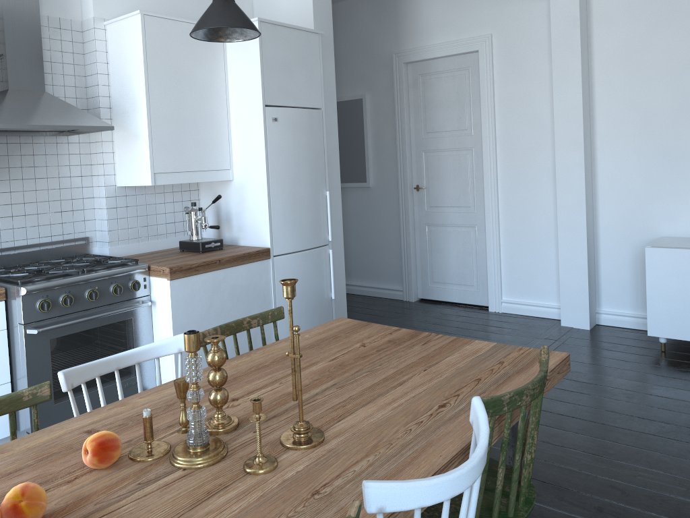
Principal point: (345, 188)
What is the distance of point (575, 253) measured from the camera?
4706 millimetres

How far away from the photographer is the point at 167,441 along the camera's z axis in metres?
1.54

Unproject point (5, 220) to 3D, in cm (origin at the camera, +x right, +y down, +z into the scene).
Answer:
(-195, 18, 341)

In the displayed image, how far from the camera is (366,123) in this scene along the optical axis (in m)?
6.10

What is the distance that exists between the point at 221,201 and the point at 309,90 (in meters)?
1.00

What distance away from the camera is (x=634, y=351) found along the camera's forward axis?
4142 millimetres

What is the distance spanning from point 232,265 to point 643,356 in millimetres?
2825

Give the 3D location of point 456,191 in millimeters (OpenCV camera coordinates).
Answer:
(1052, 35, 5597)

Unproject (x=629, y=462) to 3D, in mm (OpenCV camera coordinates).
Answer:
(1281, 1235, 2675)

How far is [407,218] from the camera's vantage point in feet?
19.2

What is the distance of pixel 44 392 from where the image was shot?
66.4 inches

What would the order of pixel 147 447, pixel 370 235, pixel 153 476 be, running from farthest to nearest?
pixel 370 235
pixel 147 447
pixel 153 476

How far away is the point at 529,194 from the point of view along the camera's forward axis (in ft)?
16.8

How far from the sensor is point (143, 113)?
11.7ft

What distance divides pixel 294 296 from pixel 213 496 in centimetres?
47

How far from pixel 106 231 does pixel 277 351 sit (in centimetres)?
201

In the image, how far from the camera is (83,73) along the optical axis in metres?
3.79

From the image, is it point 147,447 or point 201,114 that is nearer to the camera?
point 147,447

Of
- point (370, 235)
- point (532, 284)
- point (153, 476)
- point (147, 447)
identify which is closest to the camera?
point (153, 476)

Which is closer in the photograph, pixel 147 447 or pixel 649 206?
pixel 147 447

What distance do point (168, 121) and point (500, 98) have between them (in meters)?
2.93

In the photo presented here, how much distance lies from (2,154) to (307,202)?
1.89 m

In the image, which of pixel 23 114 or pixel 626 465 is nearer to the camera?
pixel 626 465
